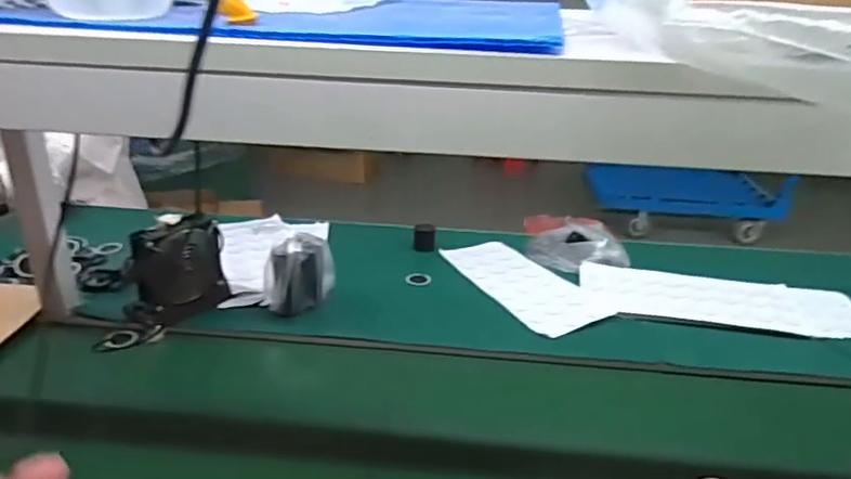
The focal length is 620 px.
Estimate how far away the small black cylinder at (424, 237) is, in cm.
118.1
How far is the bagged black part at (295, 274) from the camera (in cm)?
95.5
